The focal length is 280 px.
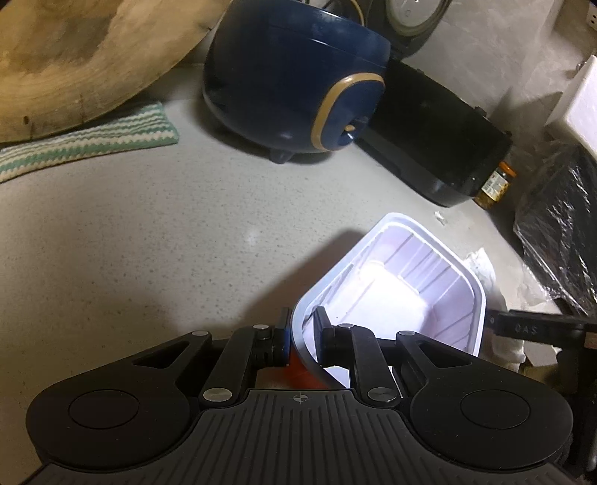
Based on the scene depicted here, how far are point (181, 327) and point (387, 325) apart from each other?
15.1 centimetres

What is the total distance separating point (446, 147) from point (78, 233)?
44.5cm

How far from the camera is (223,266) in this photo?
20.3 centimetres

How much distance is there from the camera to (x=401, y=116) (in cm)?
36.8

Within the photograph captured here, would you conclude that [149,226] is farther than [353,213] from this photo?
No

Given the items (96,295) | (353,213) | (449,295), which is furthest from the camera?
(353,213)

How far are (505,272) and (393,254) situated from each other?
1.017 ft

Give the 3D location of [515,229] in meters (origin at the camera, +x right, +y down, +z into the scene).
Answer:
(0.438, -0.034, 0.434)

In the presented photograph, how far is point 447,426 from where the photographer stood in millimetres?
44

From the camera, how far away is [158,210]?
21.2 centimetres

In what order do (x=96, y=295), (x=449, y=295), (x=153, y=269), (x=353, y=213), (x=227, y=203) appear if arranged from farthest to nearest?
(x=353, y=213)
(x=227, y=203)
(x=449, y=295)
(x=153, y=269)
(x=96, y=295)

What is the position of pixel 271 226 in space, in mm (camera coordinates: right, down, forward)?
(-24, -18, 248)

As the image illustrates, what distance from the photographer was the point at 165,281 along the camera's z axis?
0.18 meters

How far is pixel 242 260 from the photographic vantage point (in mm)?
213

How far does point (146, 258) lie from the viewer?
0.18 m

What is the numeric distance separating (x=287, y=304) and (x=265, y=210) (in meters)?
0.10

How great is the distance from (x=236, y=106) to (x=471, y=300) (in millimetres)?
280

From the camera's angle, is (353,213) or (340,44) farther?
(353,213)

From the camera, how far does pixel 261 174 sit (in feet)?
0.96

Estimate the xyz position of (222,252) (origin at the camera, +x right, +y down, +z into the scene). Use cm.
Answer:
(-5.8, 0.5, 21.1)

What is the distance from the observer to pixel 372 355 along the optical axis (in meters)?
0.08

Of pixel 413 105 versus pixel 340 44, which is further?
pixel 413 105

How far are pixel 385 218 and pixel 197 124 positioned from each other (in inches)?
10.28
